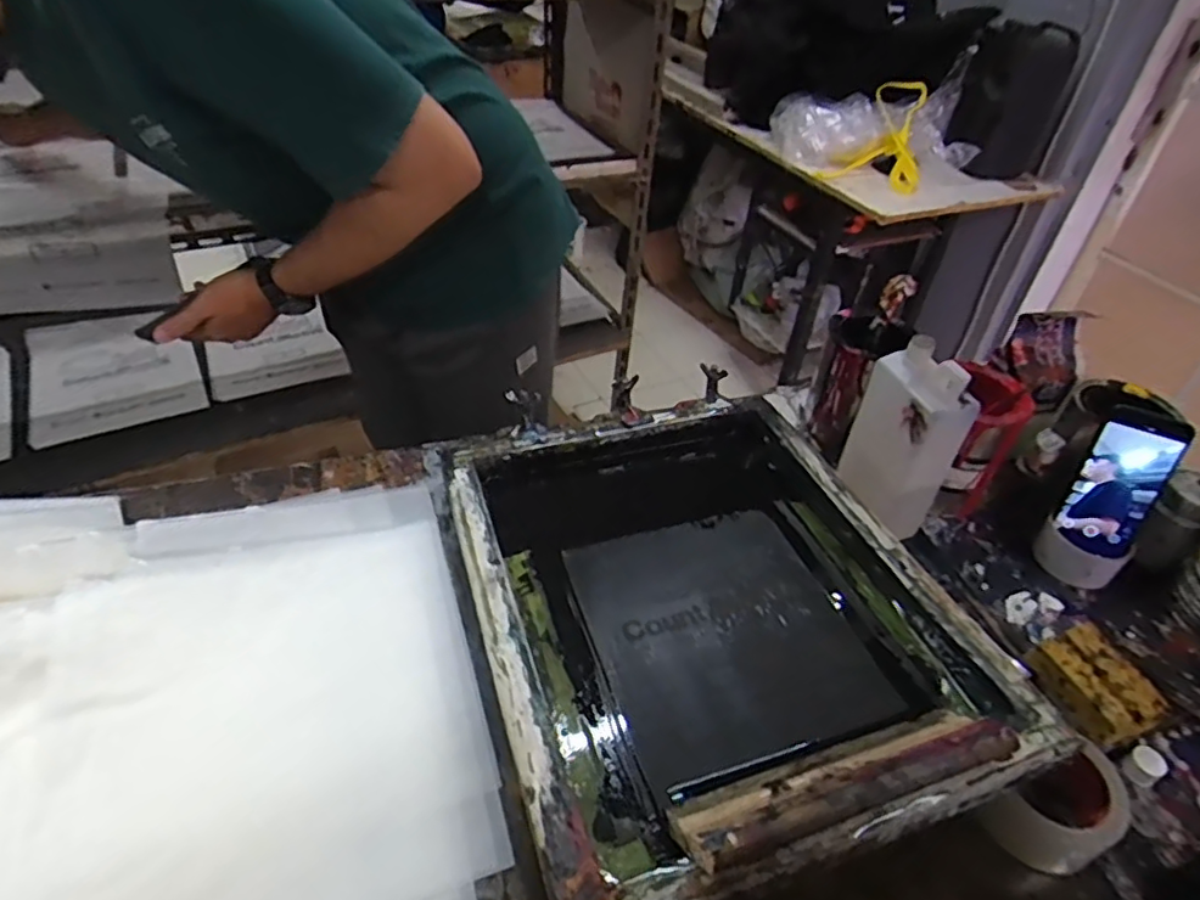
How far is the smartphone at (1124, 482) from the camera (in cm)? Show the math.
Opposite edges: (1158, 414), (1080, 549)
Real span across the line of sight ≈ 15.7 cm
Span in pixels = √((1158 − 1080)² + (549 − 414)²) = 156 px
Focal length ≈ 690 px
Distance = focal length × real span / span in pixels = 690 × 15.7 / 156 = 69.4 cm
